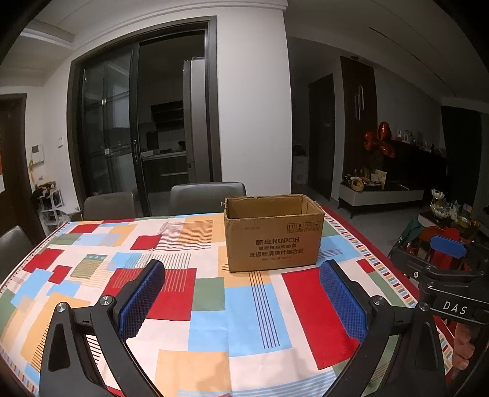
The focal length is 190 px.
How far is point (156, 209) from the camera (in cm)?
268.4
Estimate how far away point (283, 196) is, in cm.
53.7
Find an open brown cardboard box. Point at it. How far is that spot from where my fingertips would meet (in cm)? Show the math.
Where the fingertips would meet: pixel (242, 256), depth ≈ 13.1 cm
Open brown cardboard box: pixel (273, 233), depth ≈ 41.1 cm
Forward = object depth − fingertip depth = 41.1 − 13.1 = 28.0 cm
Right of the fingertips ≈ 6.9 cm
Down from the fingertips ≈ 2.3 cm
Total distance = √(forward² + right² + down²) = √(28.0² + 6.9² + 2.3²) = 28.9 cm
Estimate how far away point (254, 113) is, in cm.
133.9
